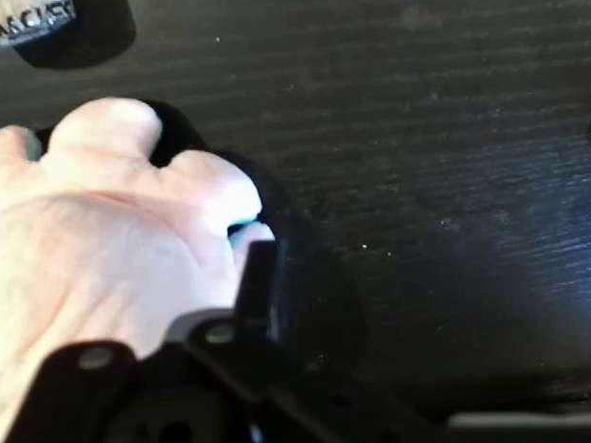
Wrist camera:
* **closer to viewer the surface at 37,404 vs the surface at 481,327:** the surface at 37,404
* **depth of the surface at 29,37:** 11.8 inches
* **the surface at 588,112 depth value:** 11.6 inches
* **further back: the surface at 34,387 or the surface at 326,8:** the surface at 326,8
